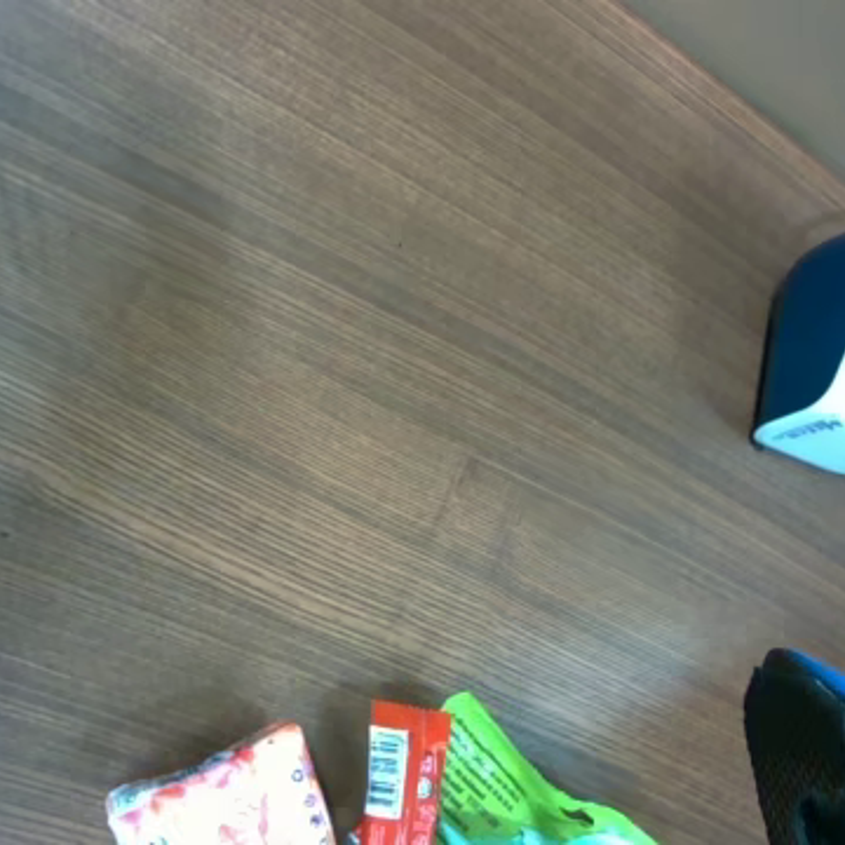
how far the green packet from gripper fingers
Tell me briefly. About 10.5 in from the green packet.
